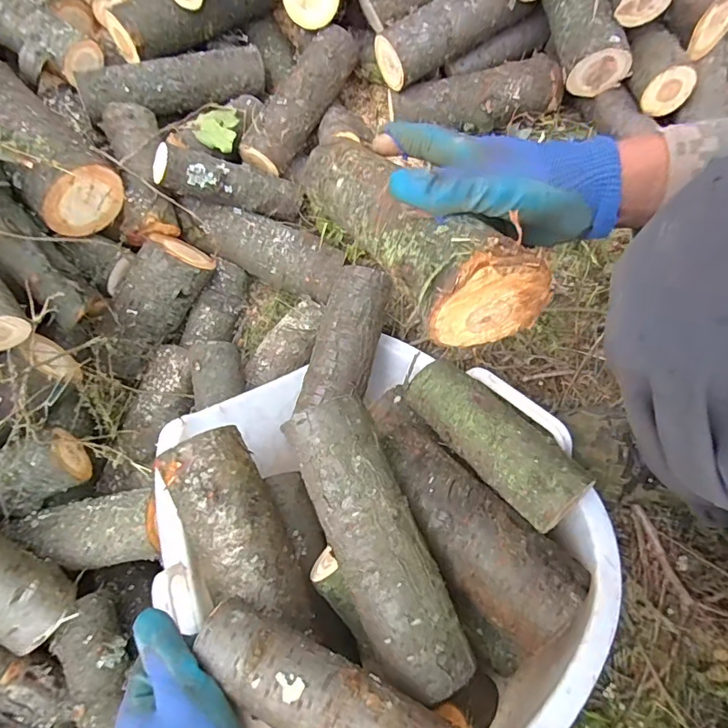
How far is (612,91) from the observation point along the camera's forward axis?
2.149ft

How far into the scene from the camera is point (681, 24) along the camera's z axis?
612mm

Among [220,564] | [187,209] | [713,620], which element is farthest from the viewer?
[187,209]

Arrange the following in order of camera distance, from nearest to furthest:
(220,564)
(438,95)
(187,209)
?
(220,564) < (187,209) < (438,95)

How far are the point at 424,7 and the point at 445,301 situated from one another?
548mm

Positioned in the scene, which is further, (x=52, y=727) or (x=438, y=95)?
(x=438, y=95)

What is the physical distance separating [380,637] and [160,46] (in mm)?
735

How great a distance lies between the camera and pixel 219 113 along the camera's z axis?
2.069 ft

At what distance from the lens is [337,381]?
21.49 inches

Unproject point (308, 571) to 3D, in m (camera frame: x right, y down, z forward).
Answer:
(-0.053, 0.197, 0.460)

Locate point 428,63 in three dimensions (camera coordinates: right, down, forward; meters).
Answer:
(0.085, -0.399, 0.645)

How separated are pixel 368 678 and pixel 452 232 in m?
0.303

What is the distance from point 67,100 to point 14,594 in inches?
23.65

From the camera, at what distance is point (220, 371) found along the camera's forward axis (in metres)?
0.571

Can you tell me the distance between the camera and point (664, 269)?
0.605ft

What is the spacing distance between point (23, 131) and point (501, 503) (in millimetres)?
639

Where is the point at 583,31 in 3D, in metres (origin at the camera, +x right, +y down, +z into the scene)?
(0.272, -0.412, 0.602)

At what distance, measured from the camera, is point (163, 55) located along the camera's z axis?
64.8cm

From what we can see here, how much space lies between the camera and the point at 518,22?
2.242ft

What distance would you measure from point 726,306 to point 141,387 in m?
0.612

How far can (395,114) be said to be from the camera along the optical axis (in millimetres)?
692

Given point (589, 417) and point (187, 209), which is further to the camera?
point (187, 209)

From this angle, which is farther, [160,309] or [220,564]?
[160,309]
